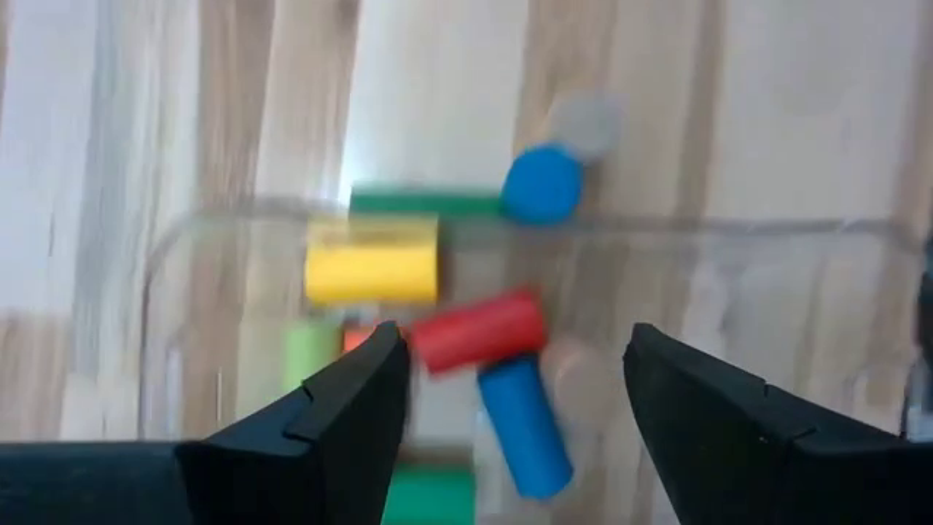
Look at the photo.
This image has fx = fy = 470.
[request] Tallying items from right to left across the image, does the yellow cylinder located at (371, 270) get tallied before the blue cylinder located at (524, 428)?
(1) no
(2) yes
[reply] (1)
[request] With y measured downward from the top of the image, whose center has the higher y number, the blue cylinder located at (524, 428) or the red cylinder located at (477, 331)?
(1) the red cylinder
(2) the blue cylinder
[reply] (2)
